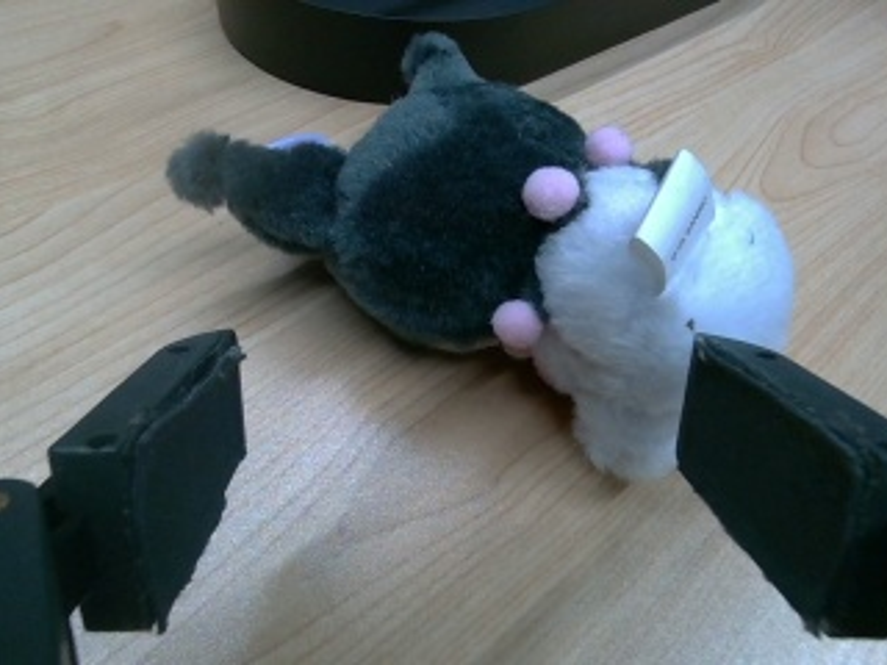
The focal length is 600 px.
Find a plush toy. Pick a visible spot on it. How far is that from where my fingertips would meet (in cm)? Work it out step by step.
Where the fingertips would meet: pixel (456, 372), depth ≈ 11.4 cm
Plush toy: pixel (467, 220), depth ≈ 12.0 cm
Forward = object depth - fingertip depth = 12.0 - 11.4 = 0.6 cm
Right of the fingertips ≈ 0.3 cm
Down from the fingertips ≈ -3.0 cm
Total distance = sqrt(forward^2 + right^2 + down^2) = sqrt(0.6^2 + 0.3^2 + (-3.0)^2) = 3.1 cm
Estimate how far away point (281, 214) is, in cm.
13.2
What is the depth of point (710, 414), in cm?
8.4
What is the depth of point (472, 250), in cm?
12.1
